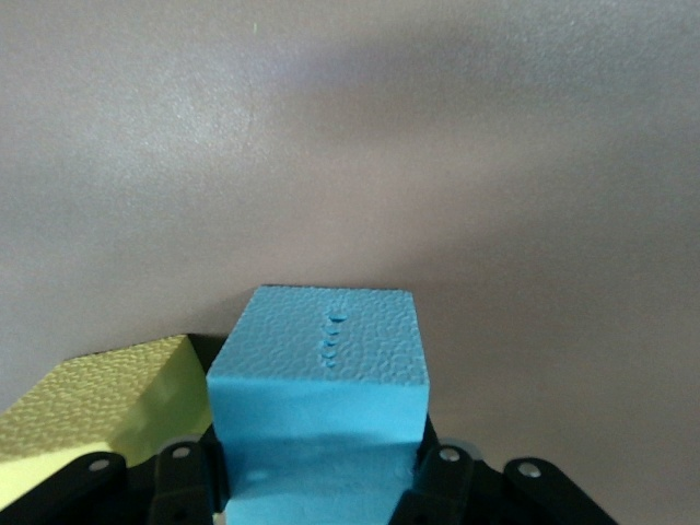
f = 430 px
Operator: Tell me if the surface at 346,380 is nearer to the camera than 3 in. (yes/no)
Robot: no
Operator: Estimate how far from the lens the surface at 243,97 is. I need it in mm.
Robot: 141 mm
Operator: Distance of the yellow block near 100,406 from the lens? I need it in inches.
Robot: 5.3 in
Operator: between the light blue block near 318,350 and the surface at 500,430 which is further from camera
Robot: the surface at 500,430
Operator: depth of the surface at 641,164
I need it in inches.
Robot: 5.7 in
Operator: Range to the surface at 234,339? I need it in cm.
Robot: 12.9 cm
